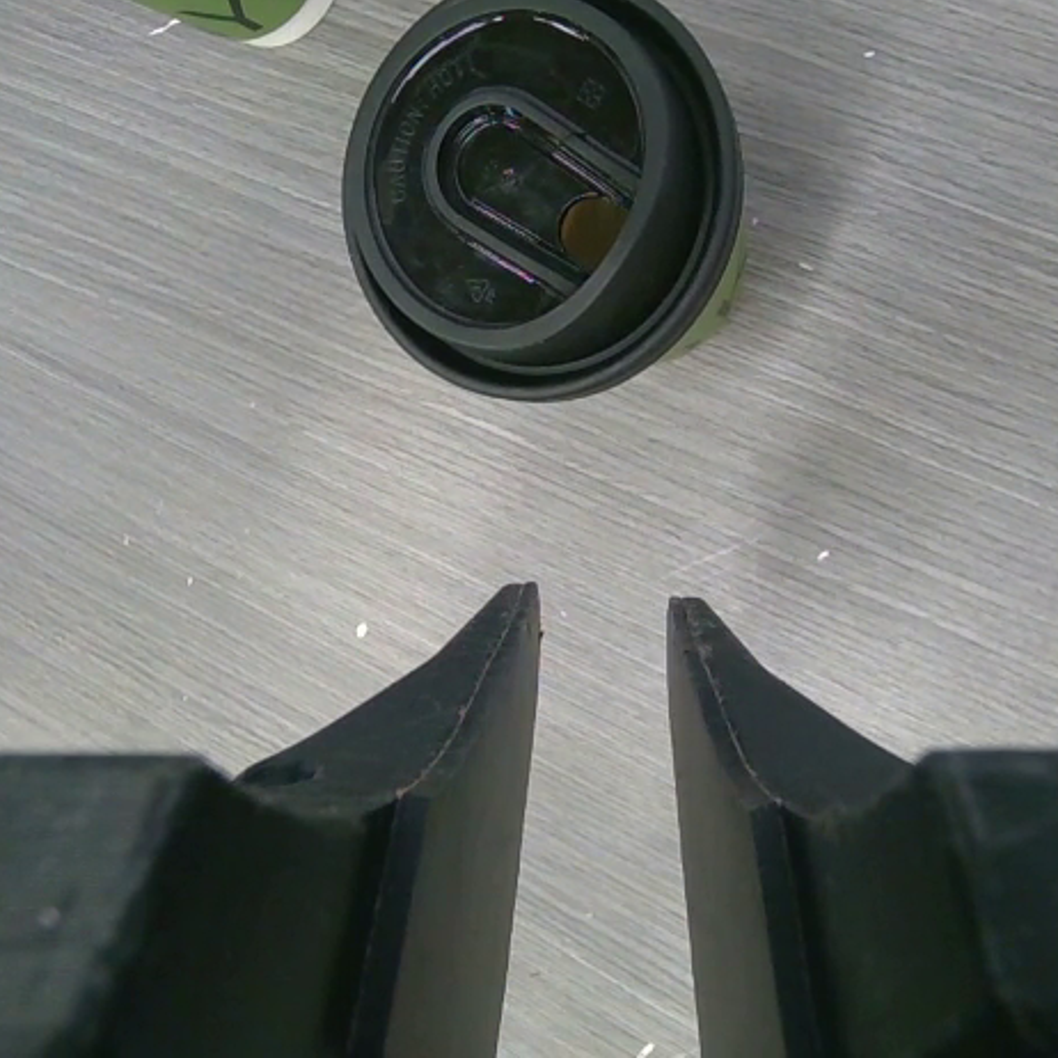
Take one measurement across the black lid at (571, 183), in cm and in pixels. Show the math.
Real span: about 8.4 cm
Opposite edges: (344, 183), (740, 183)
Apparent span = 740 - 344 = 396 px
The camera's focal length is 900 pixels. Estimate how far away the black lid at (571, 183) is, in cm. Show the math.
Distance from the camera = focal length * real span / apparent span = 900 * 8.4 / 396 = 19.1 cm
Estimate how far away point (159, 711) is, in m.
0.372
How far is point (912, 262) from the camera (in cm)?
27.0
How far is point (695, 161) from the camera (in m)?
0.178
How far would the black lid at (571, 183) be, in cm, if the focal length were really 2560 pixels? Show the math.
Distance from the camera = focal length * real span / apparent span = 2560 * 8.4 / 396 = 54.3 cm
